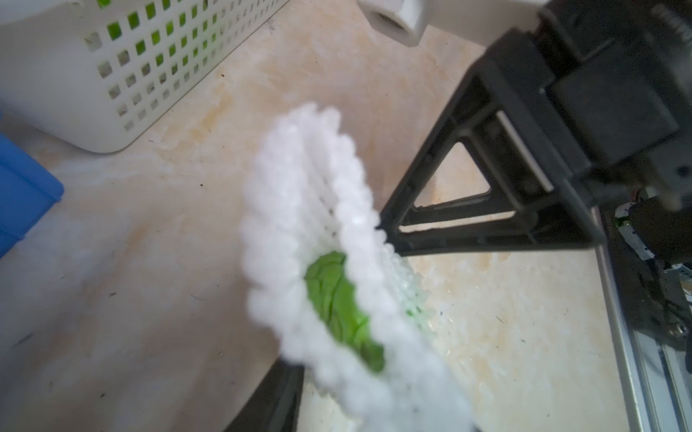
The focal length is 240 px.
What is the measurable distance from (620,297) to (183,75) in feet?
1.317

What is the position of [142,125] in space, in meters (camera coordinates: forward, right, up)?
(0.160, -0.136, 0.054)

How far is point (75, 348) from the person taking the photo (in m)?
0.115

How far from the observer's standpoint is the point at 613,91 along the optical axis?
0.208 ft

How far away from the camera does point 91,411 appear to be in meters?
0.108

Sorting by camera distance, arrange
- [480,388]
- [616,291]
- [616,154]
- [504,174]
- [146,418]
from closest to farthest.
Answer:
1. [616,154]
2. [504,174]
3. [146,418]
4. [480,388]
5. [616,291]

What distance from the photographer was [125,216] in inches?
5.69

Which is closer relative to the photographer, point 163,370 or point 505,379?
point 163,370

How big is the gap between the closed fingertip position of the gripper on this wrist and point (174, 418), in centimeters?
9.4

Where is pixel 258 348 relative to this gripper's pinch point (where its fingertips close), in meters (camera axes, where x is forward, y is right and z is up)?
(0.039, -0.051, -0.020)

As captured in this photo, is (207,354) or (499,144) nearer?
(499,144)

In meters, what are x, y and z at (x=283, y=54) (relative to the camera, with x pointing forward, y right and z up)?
(0.243, -0.066, 0.148)

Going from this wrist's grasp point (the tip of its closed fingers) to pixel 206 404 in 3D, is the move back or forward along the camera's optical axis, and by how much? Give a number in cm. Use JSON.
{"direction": "forward", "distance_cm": 2.4}

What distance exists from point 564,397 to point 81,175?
346mm

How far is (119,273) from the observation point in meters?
0.132

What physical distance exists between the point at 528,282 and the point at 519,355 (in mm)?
58

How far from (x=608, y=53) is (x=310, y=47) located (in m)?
0.258

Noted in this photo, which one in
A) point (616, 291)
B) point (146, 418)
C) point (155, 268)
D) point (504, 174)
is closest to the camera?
point (504, 174)

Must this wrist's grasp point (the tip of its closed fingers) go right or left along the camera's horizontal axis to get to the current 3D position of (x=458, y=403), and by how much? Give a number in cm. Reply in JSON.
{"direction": "right", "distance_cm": 3.0}

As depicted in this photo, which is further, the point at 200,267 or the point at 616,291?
the point at 616,291

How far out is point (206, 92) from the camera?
199 millimetres

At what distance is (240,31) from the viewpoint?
214mm

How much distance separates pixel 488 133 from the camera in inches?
3.26

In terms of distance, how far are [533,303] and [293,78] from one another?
11.03 inches

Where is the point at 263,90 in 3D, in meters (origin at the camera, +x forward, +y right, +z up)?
(0.216, -0.077, 0.102)

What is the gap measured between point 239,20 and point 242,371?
243 millimetres

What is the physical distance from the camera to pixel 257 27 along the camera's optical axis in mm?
240
